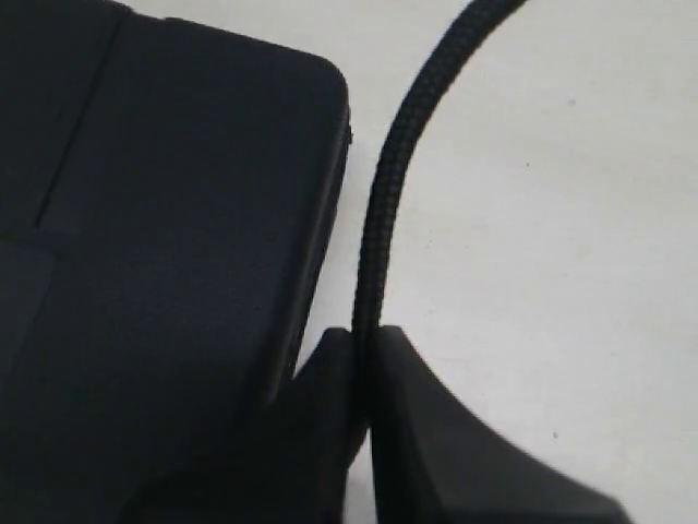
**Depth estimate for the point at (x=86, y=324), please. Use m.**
Depth: 0.138 m.

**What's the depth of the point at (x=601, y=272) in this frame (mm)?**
Roughly 226 mm.

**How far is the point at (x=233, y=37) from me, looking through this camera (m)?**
It's roughly 0.169 m from the lens.

